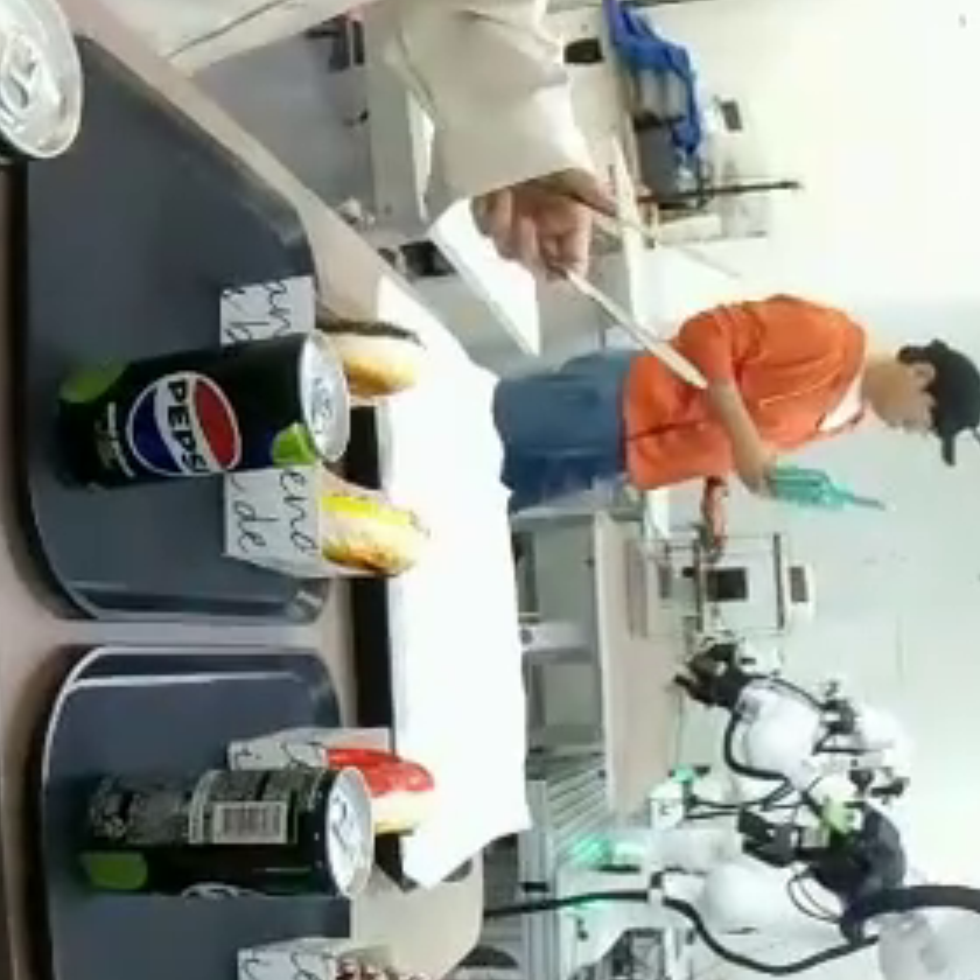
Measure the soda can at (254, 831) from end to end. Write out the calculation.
Physical span ≈ 11.8 cm
Edge pixels: (85, 831), (372, 831)
Span in the image = 372 - 85 = 287 px
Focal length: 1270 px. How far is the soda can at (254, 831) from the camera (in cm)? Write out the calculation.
Distance from the camera = focal length * physical span / span in the image = 1270 * 11.8 / 287 = 52.2 cm
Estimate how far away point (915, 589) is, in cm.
394.4
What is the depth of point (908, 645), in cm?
395.9
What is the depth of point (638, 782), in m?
2.713
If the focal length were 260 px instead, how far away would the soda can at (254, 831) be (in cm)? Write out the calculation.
Distance from the camera = focal length * physical span / span in the image = 260 * 11.8 / 287 = 10.7 cm
